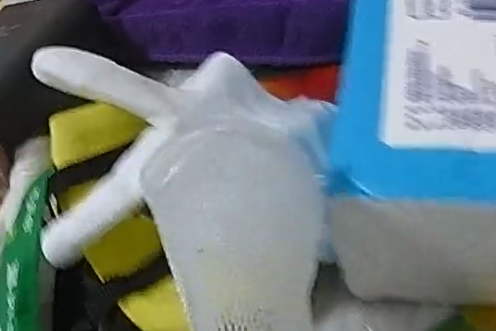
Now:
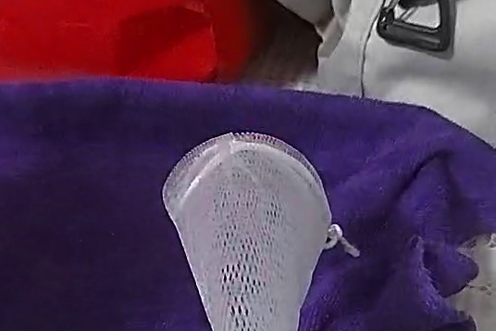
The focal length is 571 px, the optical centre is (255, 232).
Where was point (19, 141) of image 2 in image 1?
out of view
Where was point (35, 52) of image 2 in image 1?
out of view
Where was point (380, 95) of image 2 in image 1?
out of view
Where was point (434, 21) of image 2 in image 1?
out of view
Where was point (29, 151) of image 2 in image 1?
out of view
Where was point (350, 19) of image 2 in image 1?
out of view
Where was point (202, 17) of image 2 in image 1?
out of view
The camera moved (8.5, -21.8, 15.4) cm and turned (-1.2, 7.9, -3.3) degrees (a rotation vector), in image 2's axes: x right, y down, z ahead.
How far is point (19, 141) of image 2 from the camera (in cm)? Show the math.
In image 1: out of view, so can't triangulate
Depth ≈ 27.9 cm
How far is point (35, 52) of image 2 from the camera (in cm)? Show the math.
In image 1: out of view, so can't triangulate
Depth ≈ 29.5 cm
